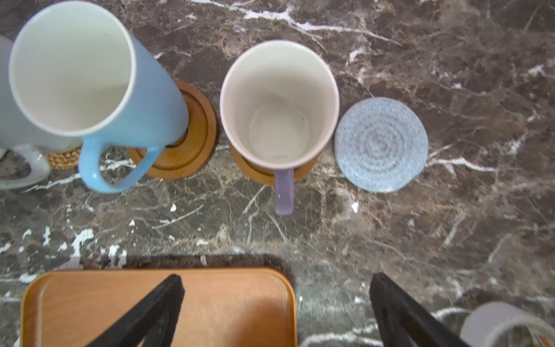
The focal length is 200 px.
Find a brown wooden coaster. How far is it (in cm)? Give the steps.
Pixel: (186, 154)
Opposite edges: (174, 178), (201, 91)
Span in pixels = √((201 - 174)² + (178 - 91)²) = 91 px
Physical span ≈ 9.9 cm
Depth = focal length · physical span / span in pixels = 200 · 9.9 / 91 = 21.8 cm
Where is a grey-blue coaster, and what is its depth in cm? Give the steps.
Pixel: (380, 142)
Opposite edges: (348, 109), (410, 180)
Span in pixels = √((410 - 348)² + (180 - 109)²) = 94 px
Physical span ≈ 10.5 cm
Depth = focal length · physical span / span in pixels = 200 · 10.5 / 94 = 22.3 cm
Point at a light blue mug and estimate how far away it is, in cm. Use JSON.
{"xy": [93, 89], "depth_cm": 16.9}
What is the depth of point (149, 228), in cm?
23.3
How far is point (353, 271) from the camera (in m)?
0.228
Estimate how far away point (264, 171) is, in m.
0.224
